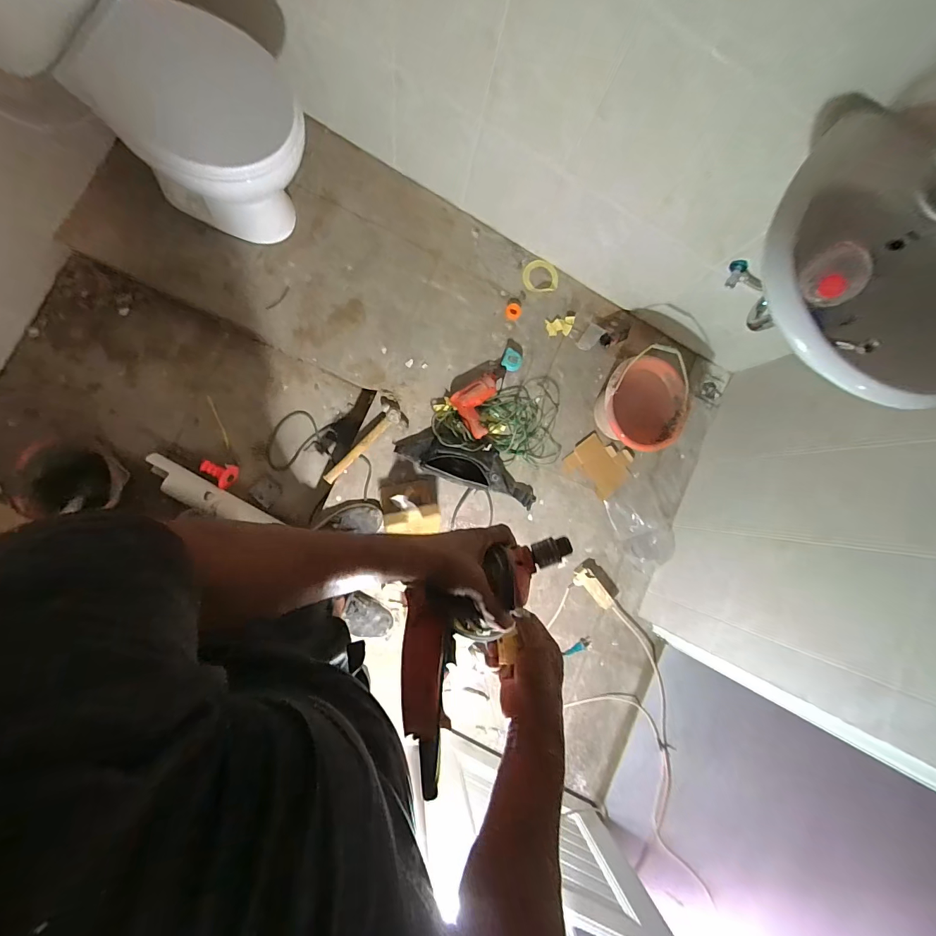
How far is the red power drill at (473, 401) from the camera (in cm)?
138.9
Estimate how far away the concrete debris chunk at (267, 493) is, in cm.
137.2
